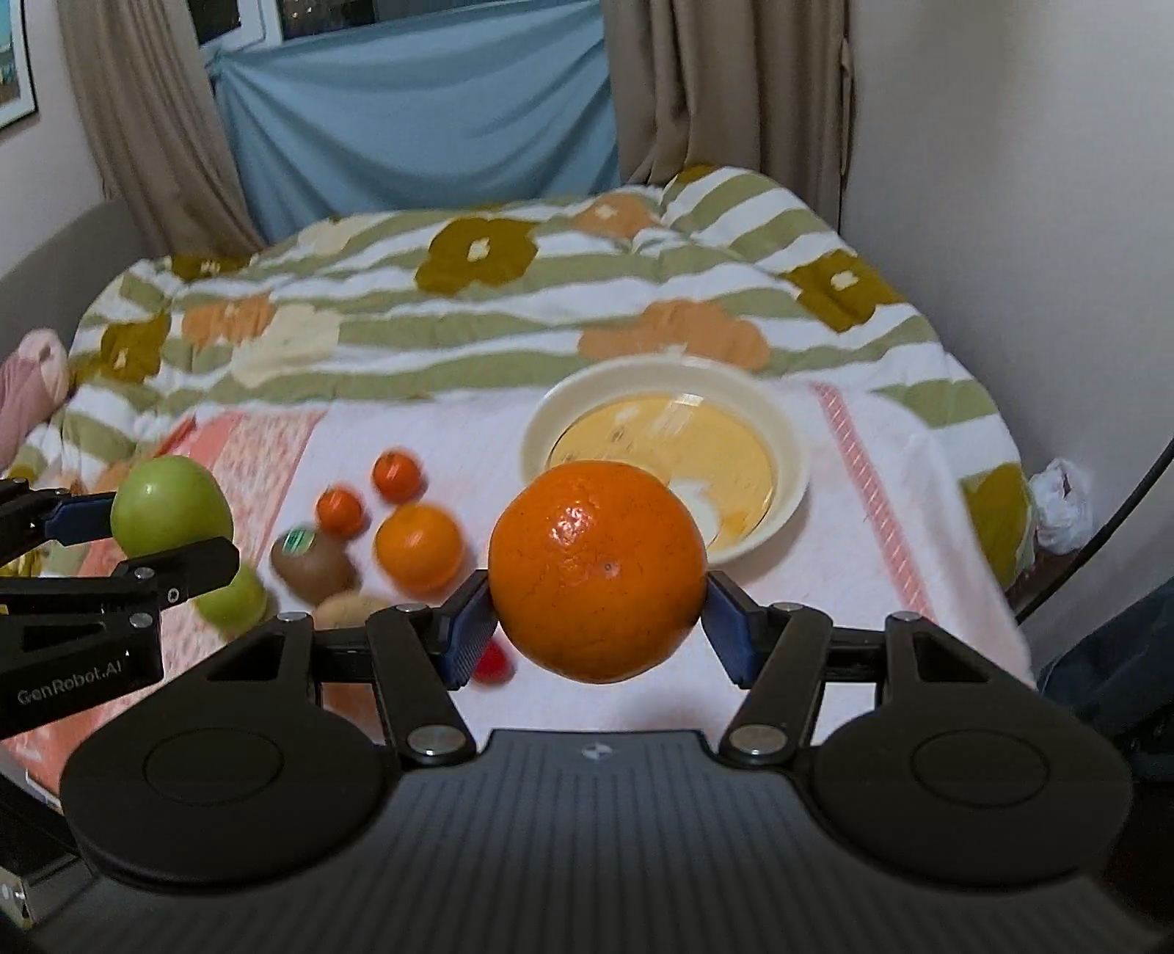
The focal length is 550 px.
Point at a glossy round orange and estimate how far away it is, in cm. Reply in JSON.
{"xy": [596, 555], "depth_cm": 11.8}
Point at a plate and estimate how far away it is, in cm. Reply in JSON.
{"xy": [715, 385], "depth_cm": 42.5}
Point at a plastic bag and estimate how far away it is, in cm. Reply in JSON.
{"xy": [1054, 528], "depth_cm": 61.9}
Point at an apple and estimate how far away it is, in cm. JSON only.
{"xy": [234, 607], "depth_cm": 29.0}
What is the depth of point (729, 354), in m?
0.77
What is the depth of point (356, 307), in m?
0.95
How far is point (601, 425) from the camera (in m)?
0.42
